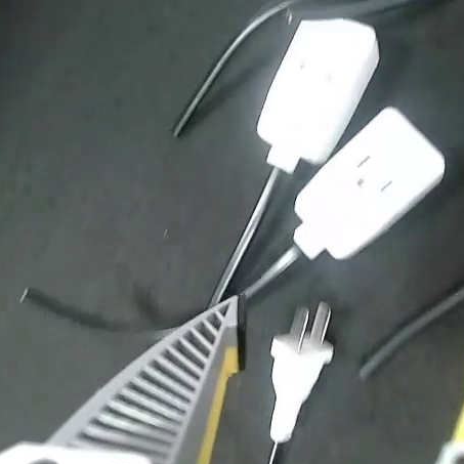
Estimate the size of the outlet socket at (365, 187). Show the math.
True span ≈ 5.8 cm
Edges: (300, 249), (422, 135)
Span in the image = √((422 - 300)² + (249 - 135)²) = 167 px
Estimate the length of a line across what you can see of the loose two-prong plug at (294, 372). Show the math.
True span ≈ 1.9 cm
Edges: (271, 372), (320, 373)
Span in the image = √((320 - 271)² + (373 - 372)²) = 49 px
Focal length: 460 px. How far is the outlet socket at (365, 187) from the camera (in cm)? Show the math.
Distance = focal length × true span / span in the image = 460 × 5.8 / 167 = 16.0 cm
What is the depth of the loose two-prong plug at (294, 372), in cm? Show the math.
Distance = focal length × true span / span in the image = 460 × 1.9 / 49 = 17.8 cm
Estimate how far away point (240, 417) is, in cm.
19.2
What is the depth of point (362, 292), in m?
0.179
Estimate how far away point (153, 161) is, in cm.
20.7
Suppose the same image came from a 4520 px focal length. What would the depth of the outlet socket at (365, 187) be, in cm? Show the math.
Distance = focal length × true span / span in the image = 4520 × 5.8 / 167 = 157.0 cm
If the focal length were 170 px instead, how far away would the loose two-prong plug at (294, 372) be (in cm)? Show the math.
Distance = focal length × true span / span in the image = 170 × 1.9 / 49 = 6.6 cm
